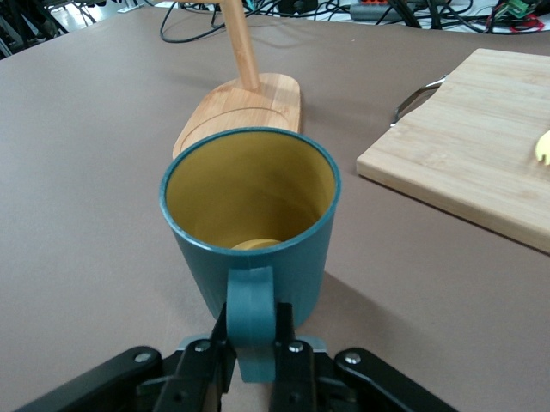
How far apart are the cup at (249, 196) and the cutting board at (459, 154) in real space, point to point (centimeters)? 17.8 cm
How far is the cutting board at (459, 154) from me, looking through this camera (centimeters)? 26.5 cm
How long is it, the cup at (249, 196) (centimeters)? 11.2 cm
